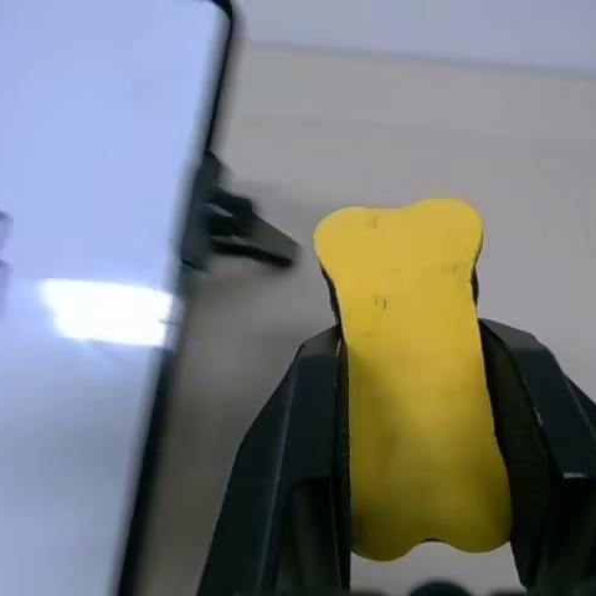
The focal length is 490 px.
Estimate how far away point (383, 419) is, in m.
0.081
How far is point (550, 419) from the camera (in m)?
0.066
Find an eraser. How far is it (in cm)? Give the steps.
Location: (415, 371)
Edge pixels: (395, 209), (429, 540)
Span in pixels = √((429 - 395)² + (540 - 209)²) = 333 px
Physical span ≈ 6.3 cm
Distance from the camera = focal length × physical span / span in pixels = 490 × 6.3 / 333 = 9.3 cm
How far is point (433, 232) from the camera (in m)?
0.101
